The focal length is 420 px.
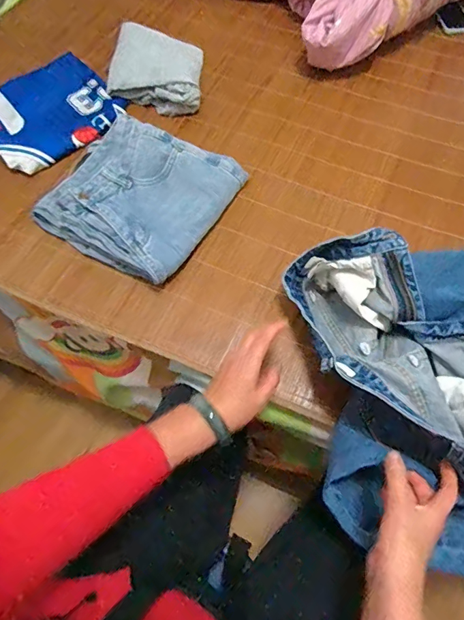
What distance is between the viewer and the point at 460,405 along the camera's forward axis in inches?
18.50

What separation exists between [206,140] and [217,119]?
0.187 ft

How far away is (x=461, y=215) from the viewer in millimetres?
662

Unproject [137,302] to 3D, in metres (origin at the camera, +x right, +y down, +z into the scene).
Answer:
(-0.141, -0.017, 0.687)

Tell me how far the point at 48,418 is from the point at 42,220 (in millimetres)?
737

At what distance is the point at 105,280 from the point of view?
2.295 ft

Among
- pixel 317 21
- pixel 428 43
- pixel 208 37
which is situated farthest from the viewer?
pixel 208 37

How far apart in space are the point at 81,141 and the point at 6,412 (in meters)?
0.80

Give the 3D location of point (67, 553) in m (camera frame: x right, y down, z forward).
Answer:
(-0.143, 0.218, 0.435)

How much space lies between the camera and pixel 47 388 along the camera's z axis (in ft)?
4.24

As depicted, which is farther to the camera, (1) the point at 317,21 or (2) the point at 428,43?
(2) the point at 428,43

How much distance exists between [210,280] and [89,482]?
32.7cm

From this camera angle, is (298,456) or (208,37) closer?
(298,456)

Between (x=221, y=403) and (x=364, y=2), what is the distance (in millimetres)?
760

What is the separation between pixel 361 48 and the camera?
77.0cm

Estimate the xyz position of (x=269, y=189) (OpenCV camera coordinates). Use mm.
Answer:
(69, -217, 727)

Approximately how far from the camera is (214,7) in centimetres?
98.0

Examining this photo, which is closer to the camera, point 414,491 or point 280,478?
point 414,491

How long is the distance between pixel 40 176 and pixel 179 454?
0.59 meters

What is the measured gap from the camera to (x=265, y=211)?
2.311 ft

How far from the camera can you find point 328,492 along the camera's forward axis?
51.3 centimetres

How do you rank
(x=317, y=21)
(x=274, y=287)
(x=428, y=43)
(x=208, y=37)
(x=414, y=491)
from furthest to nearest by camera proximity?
(x=208, y=37)
(x=428, y=43)
(x=317, y=21)
(x=274, y=287)
(x=414, y=491)

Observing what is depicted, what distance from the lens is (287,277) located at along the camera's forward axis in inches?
24.20
